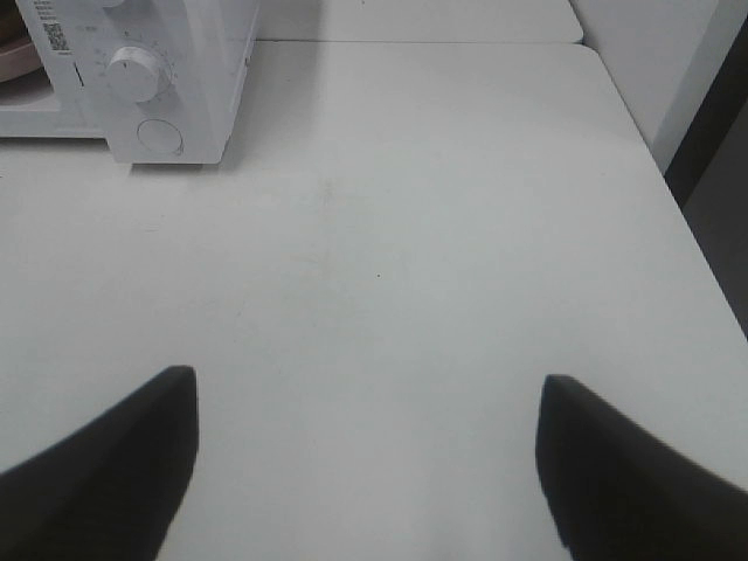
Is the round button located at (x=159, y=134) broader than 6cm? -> no
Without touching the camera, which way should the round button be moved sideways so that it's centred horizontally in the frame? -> right
